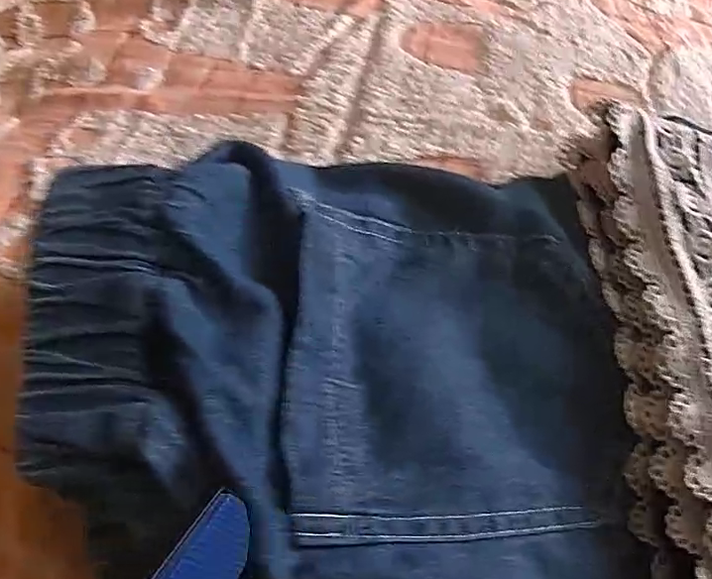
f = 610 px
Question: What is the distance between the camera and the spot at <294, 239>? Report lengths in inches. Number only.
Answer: 6.5

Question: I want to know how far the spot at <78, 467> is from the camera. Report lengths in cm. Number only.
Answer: 12.6

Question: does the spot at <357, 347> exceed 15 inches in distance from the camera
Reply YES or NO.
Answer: NO

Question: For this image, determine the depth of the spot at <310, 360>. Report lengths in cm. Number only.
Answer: 15.6

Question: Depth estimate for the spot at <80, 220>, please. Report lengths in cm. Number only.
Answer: 14.2

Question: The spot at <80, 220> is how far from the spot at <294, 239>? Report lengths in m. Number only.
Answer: 0.058

